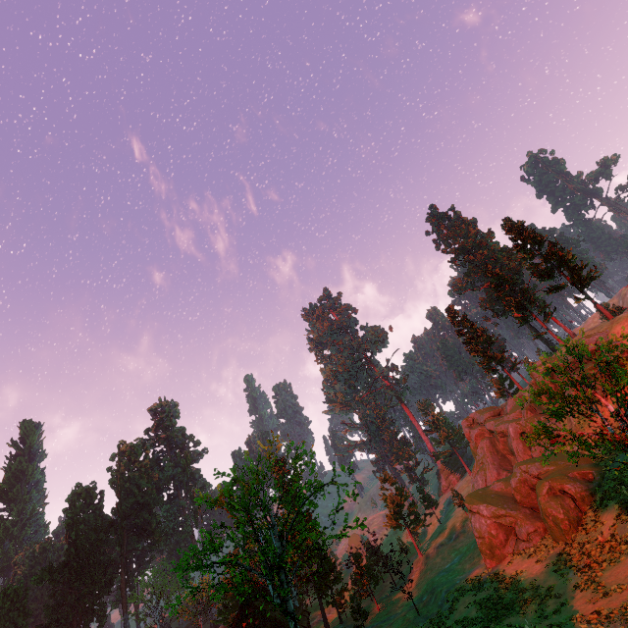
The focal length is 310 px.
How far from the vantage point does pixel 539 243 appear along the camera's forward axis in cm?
3803

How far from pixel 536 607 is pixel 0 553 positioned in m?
115

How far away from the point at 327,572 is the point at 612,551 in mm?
35321

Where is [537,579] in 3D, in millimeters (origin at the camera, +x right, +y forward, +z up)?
(15607, 21953, -18557)

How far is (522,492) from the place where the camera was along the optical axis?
28.9 meters

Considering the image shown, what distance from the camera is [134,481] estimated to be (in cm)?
7106

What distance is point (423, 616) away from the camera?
29125mm

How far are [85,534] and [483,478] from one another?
75.6 metres

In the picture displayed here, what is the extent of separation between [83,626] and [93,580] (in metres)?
9.56

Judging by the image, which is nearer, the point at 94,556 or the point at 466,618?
the point at 466,618

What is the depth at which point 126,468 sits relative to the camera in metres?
72.1

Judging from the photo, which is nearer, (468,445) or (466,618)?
(466,618)

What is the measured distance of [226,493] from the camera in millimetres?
20125

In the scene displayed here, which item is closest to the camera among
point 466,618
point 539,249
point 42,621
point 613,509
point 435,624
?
point 613,509

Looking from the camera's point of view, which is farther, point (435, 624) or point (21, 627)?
point (21, 627)

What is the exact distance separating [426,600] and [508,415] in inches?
901

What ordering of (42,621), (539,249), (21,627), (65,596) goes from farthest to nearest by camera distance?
1. (42,621)
2. (65,596)
3. (21,627)
4. (539,249)

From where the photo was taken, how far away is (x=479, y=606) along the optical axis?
23.2m

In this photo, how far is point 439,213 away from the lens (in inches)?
2731

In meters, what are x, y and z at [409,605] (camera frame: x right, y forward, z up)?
(10.23, 33.56, -31.20)

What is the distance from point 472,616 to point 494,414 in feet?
90.6

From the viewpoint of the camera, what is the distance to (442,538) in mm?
44688

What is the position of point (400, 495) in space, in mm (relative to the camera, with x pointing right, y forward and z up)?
(13059, 47219, -27225)
